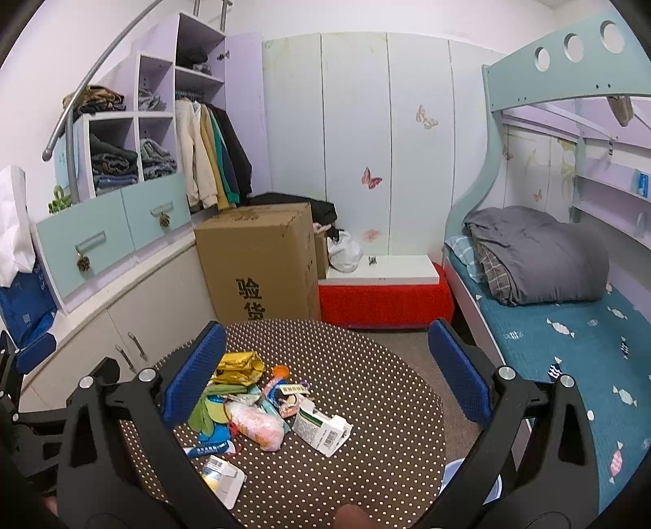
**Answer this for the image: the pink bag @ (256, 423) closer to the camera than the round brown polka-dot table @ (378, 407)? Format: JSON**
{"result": true}

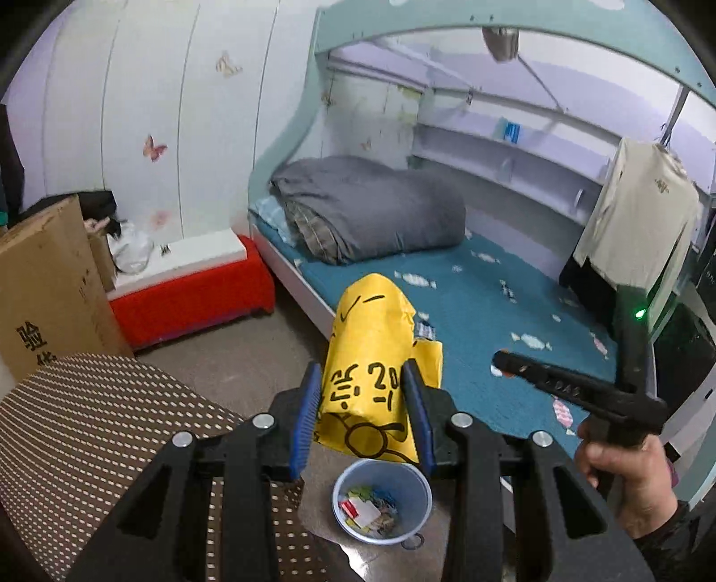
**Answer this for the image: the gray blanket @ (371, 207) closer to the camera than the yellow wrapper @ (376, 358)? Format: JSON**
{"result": false}

